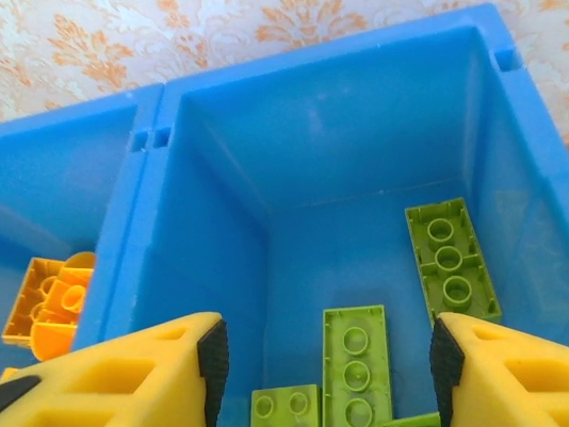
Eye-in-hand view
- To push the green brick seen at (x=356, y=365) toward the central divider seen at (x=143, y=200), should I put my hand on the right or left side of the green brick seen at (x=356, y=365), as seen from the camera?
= right
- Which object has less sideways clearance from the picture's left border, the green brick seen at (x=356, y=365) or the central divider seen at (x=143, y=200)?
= the central divider
